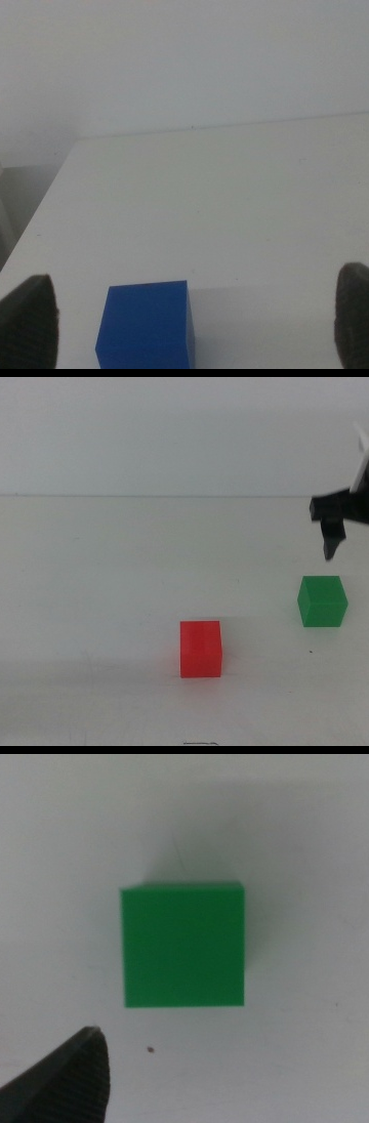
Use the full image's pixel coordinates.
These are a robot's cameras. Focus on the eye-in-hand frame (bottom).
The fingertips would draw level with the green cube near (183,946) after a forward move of 3.3 inches.
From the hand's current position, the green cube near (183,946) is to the left.
